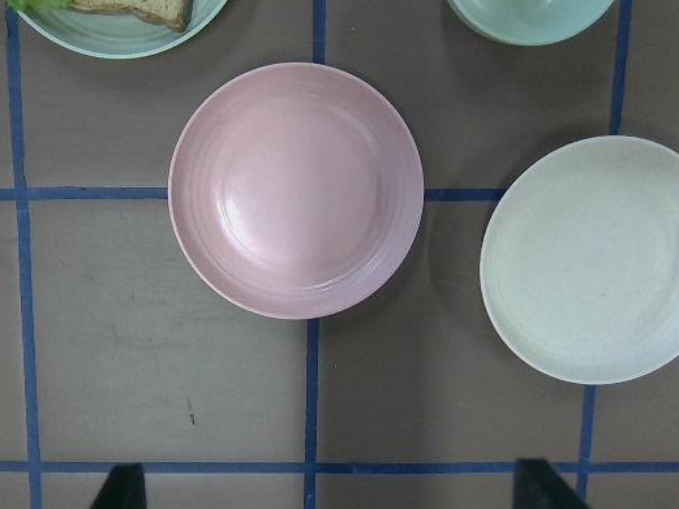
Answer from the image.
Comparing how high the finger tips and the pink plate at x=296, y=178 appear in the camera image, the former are lower.
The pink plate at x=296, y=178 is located 0.359 m from the end effector's fingertips.
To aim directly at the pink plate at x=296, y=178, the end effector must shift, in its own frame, up.
